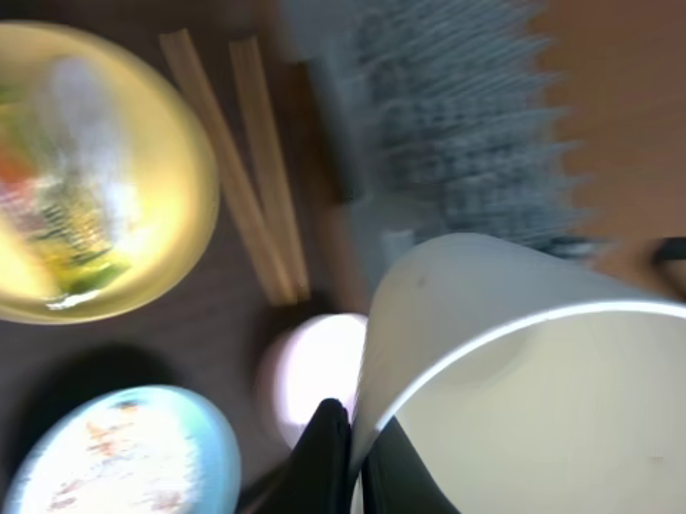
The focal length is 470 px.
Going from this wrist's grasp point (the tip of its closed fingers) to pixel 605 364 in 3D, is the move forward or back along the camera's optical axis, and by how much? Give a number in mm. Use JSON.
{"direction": "forward", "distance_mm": 37}

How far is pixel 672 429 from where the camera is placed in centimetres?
11.6

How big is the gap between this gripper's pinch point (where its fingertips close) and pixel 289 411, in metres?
0.31

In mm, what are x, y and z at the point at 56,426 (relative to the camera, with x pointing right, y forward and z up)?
(-173, 279, -102)

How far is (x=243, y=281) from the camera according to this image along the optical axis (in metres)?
0.38

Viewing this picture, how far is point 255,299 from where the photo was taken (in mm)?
389

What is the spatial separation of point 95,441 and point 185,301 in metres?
0.11

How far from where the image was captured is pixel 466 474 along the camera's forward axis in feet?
0.45

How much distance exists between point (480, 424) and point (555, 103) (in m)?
0.81

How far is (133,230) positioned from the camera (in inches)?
12.77

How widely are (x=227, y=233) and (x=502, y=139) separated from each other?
48.8cm

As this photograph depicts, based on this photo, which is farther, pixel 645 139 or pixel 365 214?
pixel 645 139

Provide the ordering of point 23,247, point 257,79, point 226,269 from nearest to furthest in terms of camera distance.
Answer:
point 23,247, point 226,269, point 257,79

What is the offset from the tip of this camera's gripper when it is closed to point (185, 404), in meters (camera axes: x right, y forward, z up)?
(-0.105, 0.213, -0.065)

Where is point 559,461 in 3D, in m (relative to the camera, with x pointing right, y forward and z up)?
(0.063, 0.134, -0.060)

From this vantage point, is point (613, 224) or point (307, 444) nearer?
point (307, 444)

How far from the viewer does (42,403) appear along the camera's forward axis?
0.28 m

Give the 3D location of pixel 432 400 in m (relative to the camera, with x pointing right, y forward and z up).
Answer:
(0.029, 0.151, -0.047)

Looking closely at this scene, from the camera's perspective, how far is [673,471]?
11.5 centimetres

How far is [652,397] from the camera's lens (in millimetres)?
121

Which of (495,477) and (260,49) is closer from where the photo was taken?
(495,477)

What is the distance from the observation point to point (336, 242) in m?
0.47

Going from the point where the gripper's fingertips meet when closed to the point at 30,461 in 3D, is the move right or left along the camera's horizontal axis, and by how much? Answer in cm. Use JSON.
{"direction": "left", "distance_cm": 18.0}

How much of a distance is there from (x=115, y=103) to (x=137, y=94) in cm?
1.7

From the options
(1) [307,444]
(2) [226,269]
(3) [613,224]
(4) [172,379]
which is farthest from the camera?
(3) [613,224]

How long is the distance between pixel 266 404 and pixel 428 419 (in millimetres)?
262

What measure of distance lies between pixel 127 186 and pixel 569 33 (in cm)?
76.1
